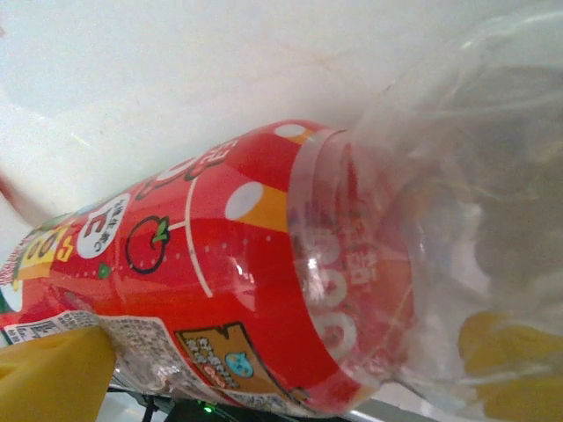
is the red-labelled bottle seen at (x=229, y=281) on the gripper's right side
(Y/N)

N

